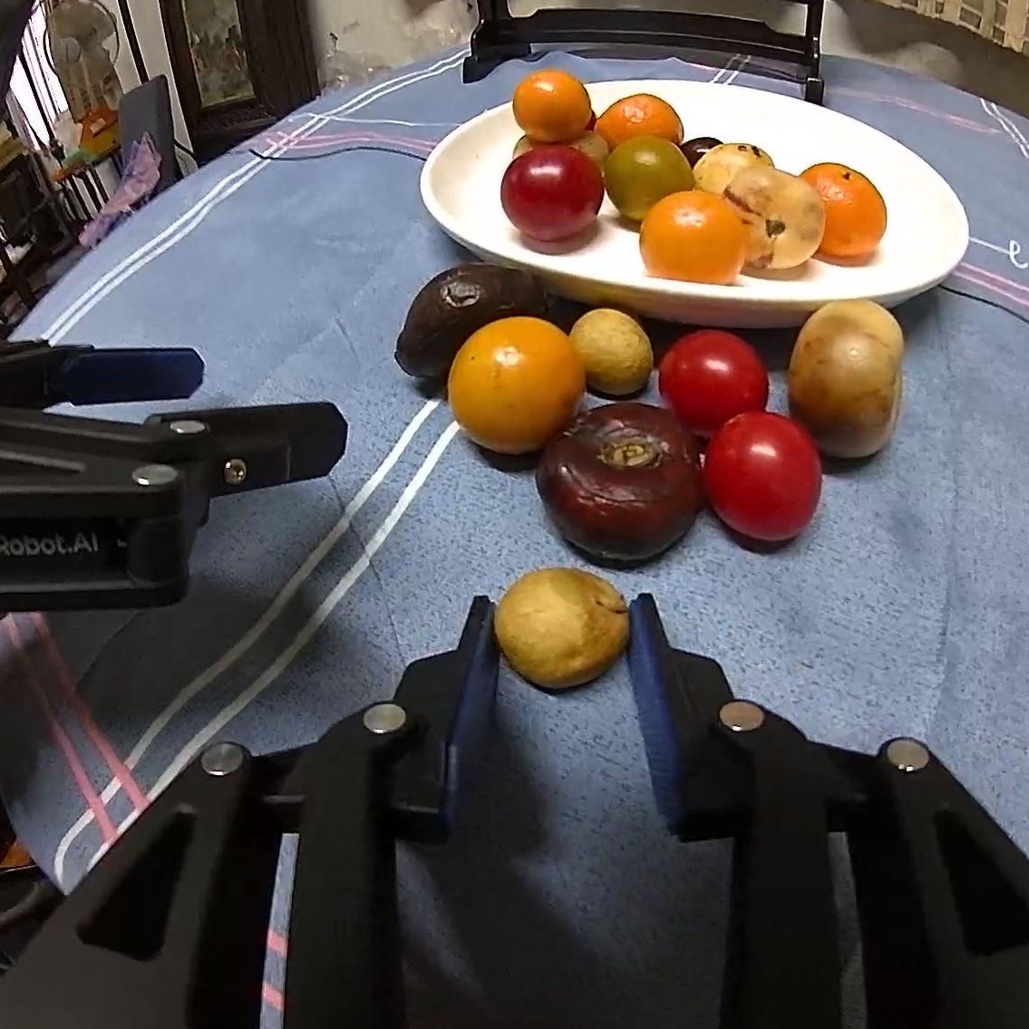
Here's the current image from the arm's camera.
1. With y measured upward from the image's bottom edge, which of the small tan fruit at pixel (559, 626) or the orange fruit at pixel (690, 237) comes first when sorting by y descending?
The orange fruit
2. With scissors working down from the picture's top, which of the orange fruit at pixel (690, 237) or the maroon fruit at pixel (619, 482) do they reach first?
The orange fruit
